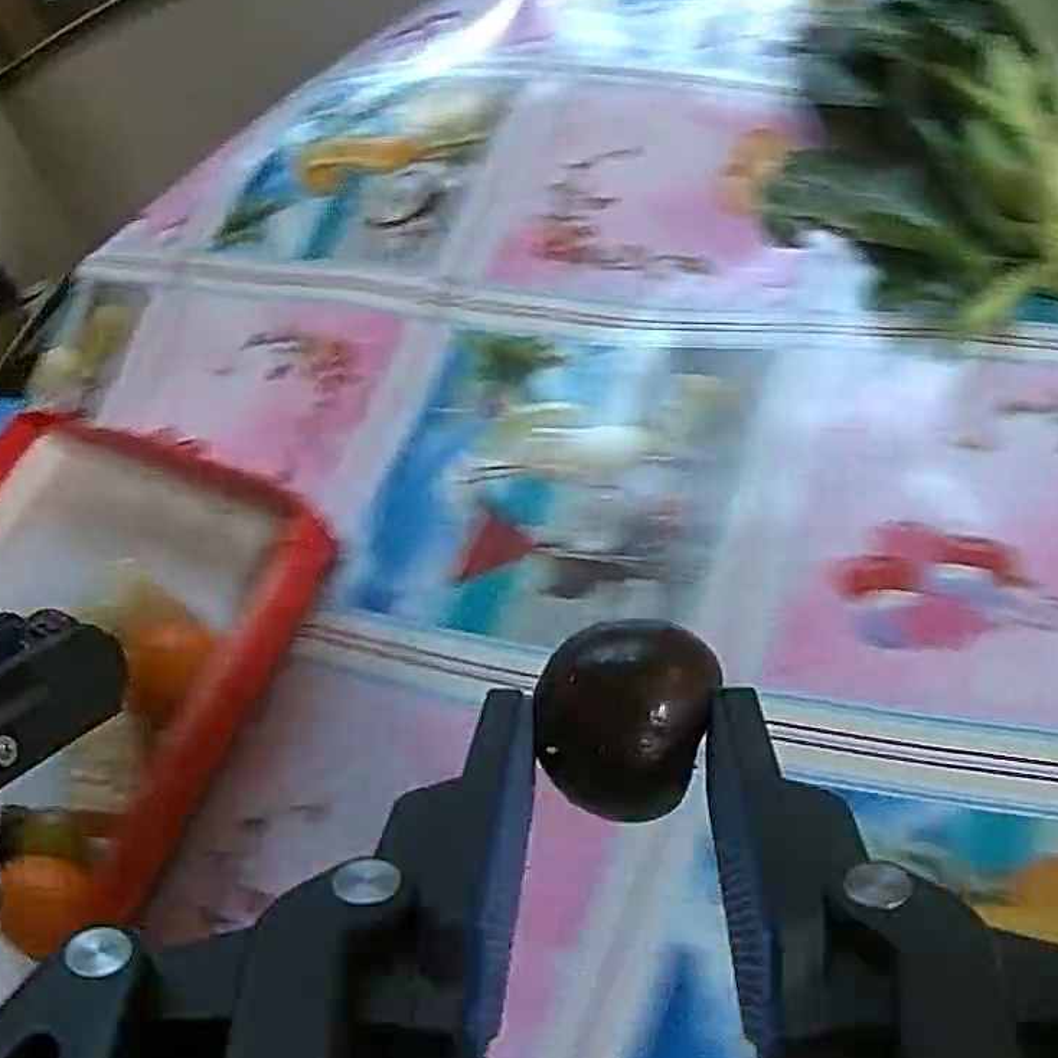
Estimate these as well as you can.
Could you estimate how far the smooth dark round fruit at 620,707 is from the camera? The depth at the smooth dark round fruit at 620,707 is 0.107 m.
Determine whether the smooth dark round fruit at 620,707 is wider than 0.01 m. yes
